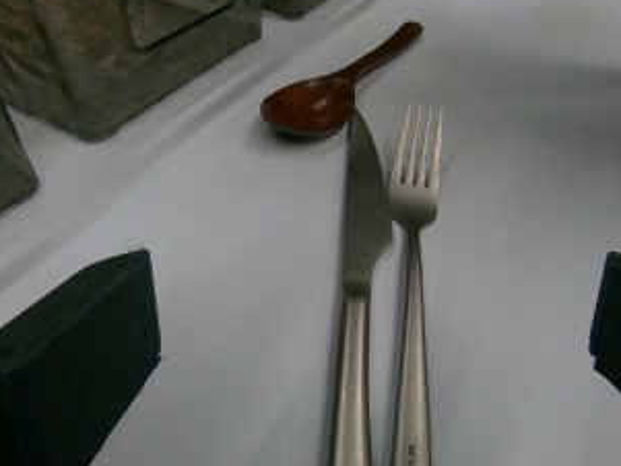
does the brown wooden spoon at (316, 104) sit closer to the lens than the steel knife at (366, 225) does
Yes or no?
no
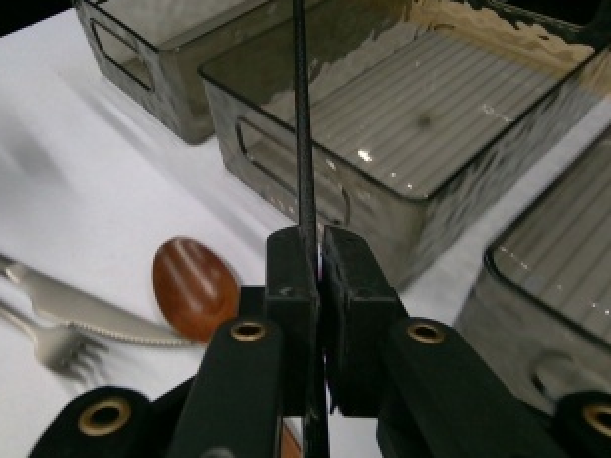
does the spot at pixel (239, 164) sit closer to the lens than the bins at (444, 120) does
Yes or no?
yes
